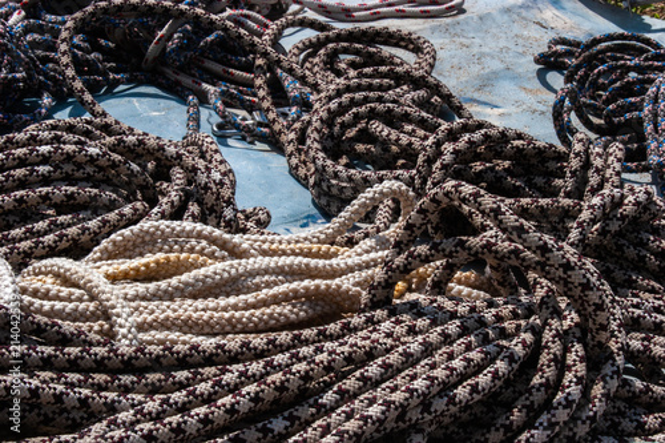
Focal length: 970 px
Can you tell how far the cream colored rope @ (x=212, y=278) is from the camera?
A) 0.44 m
B) 0.89 m
C) 1.81 m

B) 0.89 m

Find the depth of point (x=111, y=156).
A) 1.01 m
B) 0.71 m

A) 1.01 m

Less than 0.36 m between the lens and point (x=68, y=269)?
A) No
B) Yes

A) No

i need the depth for point (x=548, y=327)
A) 0.84 m
B) 0.50 m

A) 0.84 m

